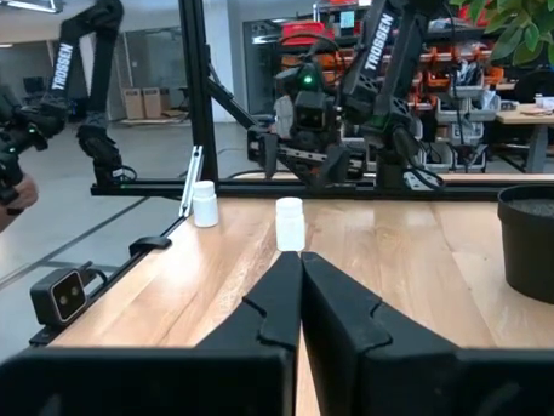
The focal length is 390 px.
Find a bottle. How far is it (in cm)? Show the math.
Position in the image: (204, 197)
Edge pixels: (205, 181), (205, 227)
Size in the image = 227 - 181 = 46 px
True size: about 7.5 cm
Depth = focal length * true size / size in the image = 390 * 7.5 / 46 = 63.6 cm
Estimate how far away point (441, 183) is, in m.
0.710
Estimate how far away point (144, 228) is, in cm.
278.6
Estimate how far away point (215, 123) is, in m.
0.856
